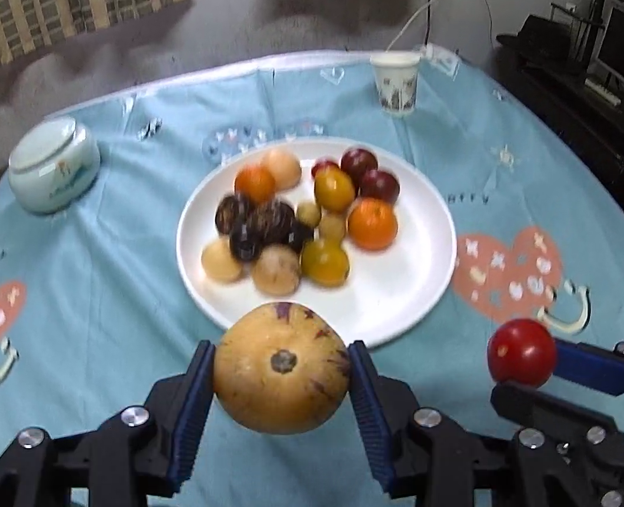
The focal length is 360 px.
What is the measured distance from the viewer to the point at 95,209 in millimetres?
377

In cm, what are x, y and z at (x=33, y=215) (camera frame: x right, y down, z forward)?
(-36.8, -5.2, 37.5)

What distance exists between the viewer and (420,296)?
28.9 cm

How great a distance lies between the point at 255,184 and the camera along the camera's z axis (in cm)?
33.9

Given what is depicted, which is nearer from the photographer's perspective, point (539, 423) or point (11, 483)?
point (11, 483)

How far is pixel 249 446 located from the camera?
0.231 metres

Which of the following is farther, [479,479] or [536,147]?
[536,147]

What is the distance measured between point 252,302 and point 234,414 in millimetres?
196

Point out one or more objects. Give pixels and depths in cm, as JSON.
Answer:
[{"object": "pale green lidded bowl", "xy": [54, 172], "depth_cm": 34.2}, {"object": "white plate", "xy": [421, 289], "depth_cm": 29.5}, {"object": "paper cup", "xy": [395, 83], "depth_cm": 44.9}, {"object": "light blue cloth", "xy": [74, 307], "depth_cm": 29.5}]

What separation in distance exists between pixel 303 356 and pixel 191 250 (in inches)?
9.14

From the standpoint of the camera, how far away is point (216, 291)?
0.975ft

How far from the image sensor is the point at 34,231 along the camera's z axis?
1.173 feet

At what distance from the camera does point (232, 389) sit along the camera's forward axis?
10.2 cm

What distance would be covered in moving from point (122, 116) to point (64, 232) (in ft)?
0.843

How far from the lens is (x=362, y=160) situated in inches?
14.27

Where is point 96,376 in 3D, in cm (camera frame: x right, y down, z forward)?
(-18.1, 10.5, 25.4)

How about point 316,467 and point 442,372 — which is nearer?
point 316,467

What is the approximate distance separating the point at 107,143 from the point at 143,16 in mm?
654
